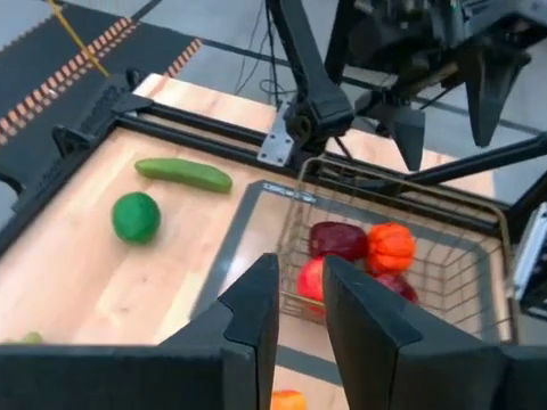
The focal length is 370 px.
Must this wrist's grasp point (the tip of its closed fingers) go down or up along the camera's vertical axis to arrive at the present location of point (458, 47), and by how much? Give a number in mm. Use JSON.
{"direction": "up", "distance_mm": 151}

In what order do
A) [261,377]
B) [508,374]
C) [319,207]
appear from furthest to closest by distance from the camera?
[319,207] > [261,377] > [508,374]

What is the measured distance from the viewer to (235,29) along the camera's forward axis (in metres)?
2.646

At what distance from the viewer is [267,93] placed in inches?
87.59

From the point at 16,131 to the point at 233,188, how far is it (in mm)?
1661

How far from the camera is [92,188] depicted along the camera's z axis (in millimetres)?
601

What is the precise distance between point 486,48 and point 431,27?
0.162 feet

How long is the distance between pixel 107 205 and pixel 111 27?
2343mm

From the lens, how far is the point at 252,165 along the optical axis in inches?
26.37

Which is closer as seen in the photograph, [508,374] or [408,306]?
[508,374]

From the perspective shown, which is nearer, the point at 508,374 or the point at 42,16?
the point at 508,374

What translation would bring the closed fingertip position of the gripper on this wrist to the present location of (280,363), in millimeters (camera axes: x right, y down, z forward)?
(1, 183, 359)

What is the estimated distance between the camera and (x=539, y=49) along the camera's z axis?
2.985m

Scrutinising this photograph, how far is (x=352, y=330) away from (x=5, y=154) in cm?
204.0

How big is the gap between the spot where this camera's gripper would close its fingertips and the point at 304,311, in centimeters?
42.6

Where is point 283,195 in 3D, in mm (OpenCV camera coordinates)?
(16, -17, 640)

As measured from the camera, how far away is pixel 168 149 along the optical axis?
0.674 metres

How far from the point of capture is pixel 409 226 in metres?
0.631

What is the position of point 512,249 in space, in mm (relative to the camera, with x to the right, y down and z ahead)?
(394, 74, 611)

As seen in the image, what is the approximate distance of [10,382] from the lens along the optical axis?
36 millimetres

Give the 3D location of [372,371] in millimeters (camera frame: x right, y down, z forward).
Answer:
(18, 31, 68)

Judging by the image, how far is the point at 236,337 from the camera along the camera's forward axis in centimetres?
6.0

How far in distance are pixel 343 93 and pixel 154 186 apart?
34.3 cm

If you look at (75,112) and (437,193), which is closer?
(437,193)

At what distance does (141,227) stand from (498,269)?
1.833ft

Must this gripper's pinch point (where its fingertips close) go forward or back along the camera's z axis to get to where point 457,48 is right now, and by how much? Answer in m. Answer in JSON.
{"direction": "forward", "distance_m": 0.199}

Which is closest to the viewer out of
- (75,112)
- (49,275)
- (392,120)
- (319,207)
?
(392,120)
